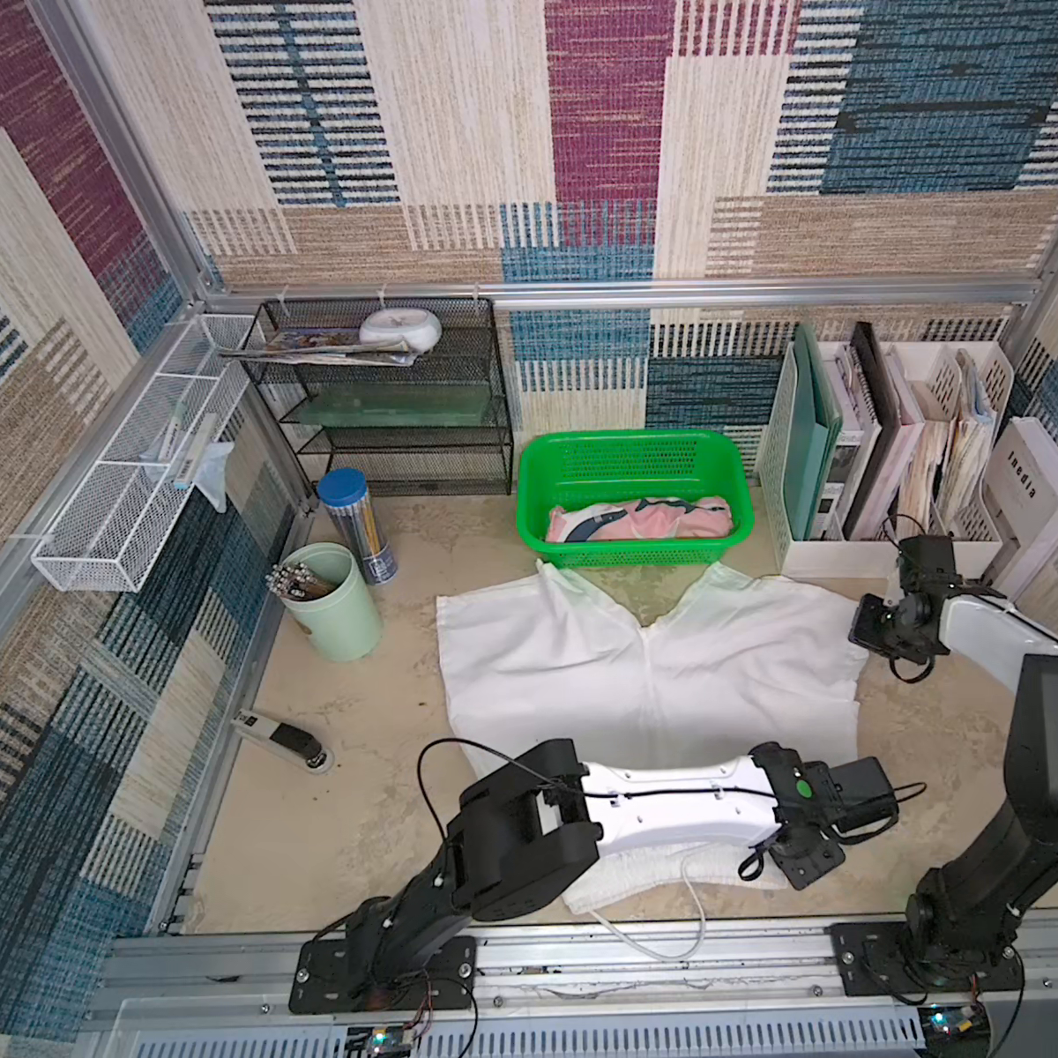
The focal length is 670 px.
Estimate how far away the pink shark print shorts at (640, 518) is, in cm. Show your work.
Endpoints: (548, 522), (731, 514)
Physical size ≈ 29.5 cm
Apparent size = √((731 − 548)² + (522 − 514)²) = 183 px
Depth = focal length × physical size / apparent size = 670 × 29.5 / 183 = 108.0 cm
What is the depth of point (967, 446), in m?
0.970
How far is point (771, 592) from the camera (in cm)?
105.5
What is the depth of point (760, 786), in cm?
56.6
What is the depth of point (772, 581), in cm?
107.1
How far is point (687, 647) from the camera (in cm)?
101.1
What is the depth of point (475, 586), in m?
1.096
